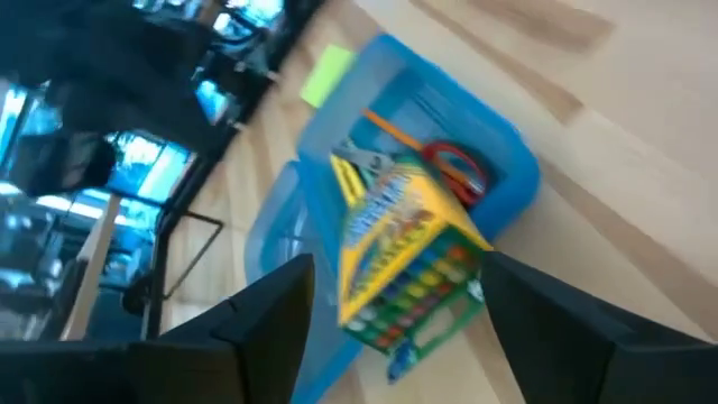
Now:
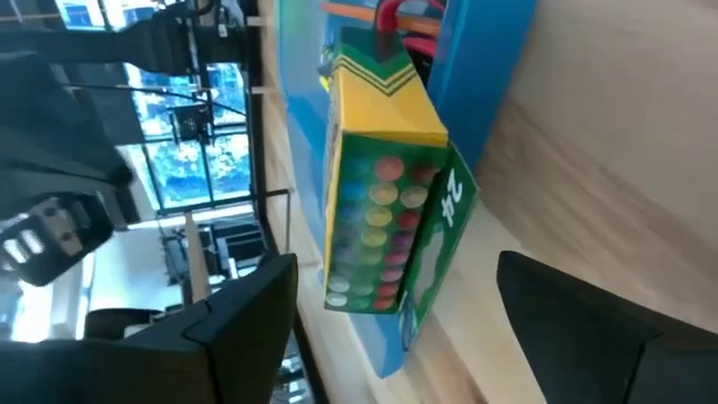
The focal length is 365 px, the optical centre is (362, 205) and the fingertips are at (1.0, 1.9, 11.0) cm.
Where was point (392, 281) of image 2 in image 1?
[402, 326]
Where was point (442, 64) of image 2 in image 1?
[478, 210]
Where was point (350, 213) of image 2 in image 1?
[415, 267]
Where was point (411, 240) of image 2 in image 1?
[435, 302]
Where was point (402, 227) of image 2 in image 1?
[438, 291]
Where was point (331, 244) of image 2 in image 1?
[385, 282]
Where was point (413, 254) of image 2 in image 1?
[430, 311]
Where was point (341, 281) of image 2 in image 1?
[371, 310]
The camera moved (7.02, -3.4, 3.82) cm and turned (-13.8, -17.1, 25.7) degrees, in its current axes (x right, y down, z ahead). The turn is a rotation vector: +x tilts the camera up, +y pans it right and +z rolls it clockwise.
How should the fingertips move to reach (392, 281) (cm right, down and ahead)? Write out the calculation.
Match in image 1: (402, 326)
Lens distortion: small
Corrected for the turn = (402, 326) rotated by (13.8, 17.1, -25.7) degrees = (545, 188)
Disparity in x = 545 - 392 = 153 px
Pixels from centre = 545 - 362 = 183 px
Depth = (focal length * move right - pixels from centre * move ahead) / disparity = (365 * 7.02 - 183 * 3.82) / 153 = (2562.3 - 699.06) / 153 = 1863.24 / 153 = 12.2 cm
Right of the camera = (x - centre x) * depth / focal length = (392 - 362) * 12.2 / 365 = 1.0 cm
Down from the camera = (y - centre y) * depth / focal length = (281 - 205) * 12.2 / 365 = 2.5 cm
Offset = (right, down, depth) - fingertips = (1.0, 2.5, 12.2) - (1.0, 1.9, 11.0) = (0.0, 0.6, 1.2) cm
Would closing now pinch that exact spot? maybe
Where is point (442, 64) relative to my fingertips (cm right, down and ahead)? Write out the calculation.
Match in image 1: (478, 210)
Lens distortion: small
Corrected for the turn = (478, 210) rotated by (13.8, 17.1, -25.7) degrees = (587, 26)
Disparity in x = 587 - 442 = 145 px
Pixels from centre = 587 - 362 = 225 px
Depth = (focal length * move right - pixels from centre * move ahead) / disparity = (365 * 7.02 - 225 * 3.82) / 145 = (2562.3 - 859.5) / 145 = 1702.8 / 145 = 11.7 cm
Right of the camera = (x - centre x) * depth / focal length = (442 - 362) * 11.7 / 365 = 2.6 cm
Down from the camera = (y - centre y) * depth / focal length = (64 - 205) * 11.7 / 365 = -4.5 cm
Offset = (right, down, depth) - fingertips = (2.6, -4.5, 11.7) - (1.0, 1.9, 11.0) = (1.6, -6.4, 0.7) cm
Would closing now pinch that exact spot? no
